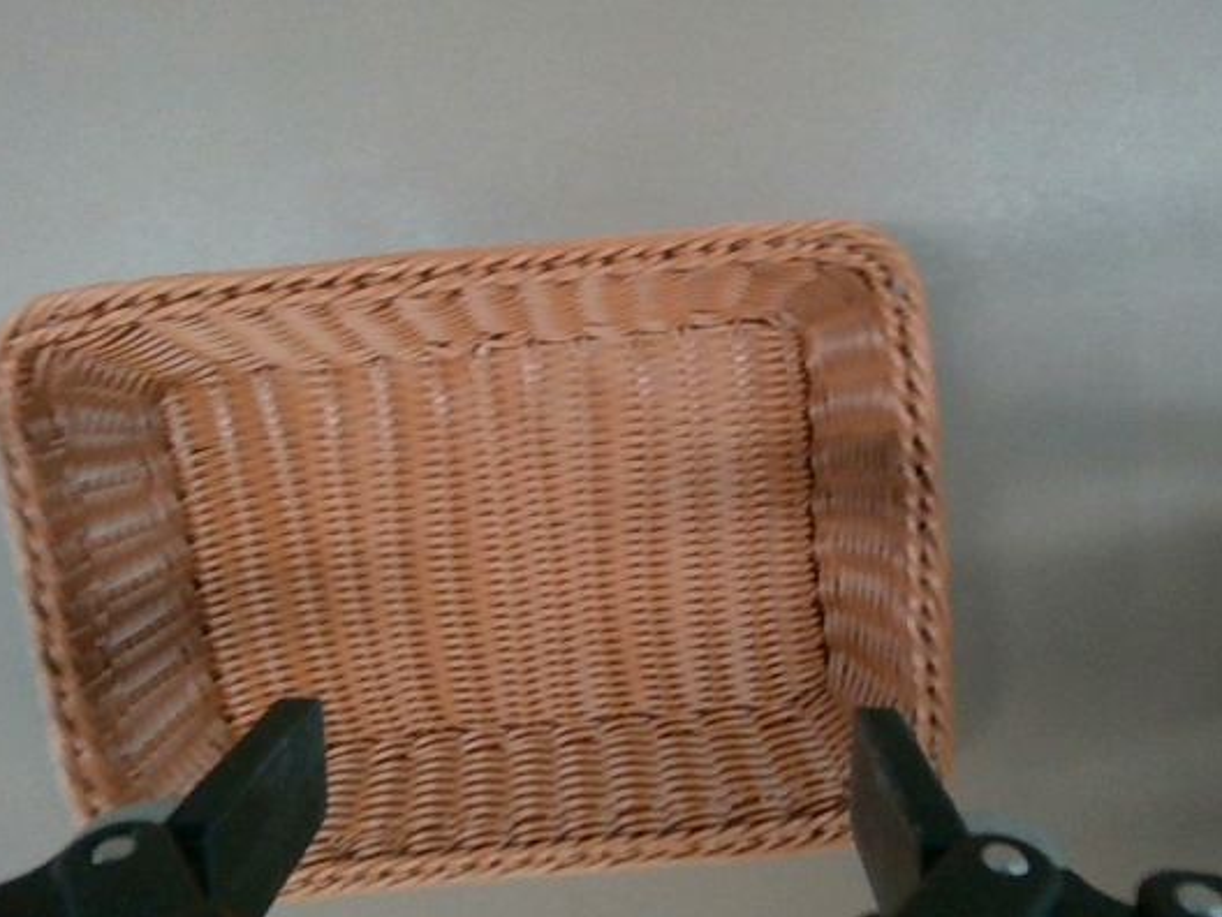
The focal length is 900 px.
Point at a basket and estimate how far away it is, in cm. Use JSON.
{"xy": [579, 515], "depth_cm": 39.4}
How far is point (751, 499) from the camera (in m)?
0.393
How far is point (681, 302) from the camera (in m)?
0.360
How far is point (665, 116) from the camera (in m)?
0.375
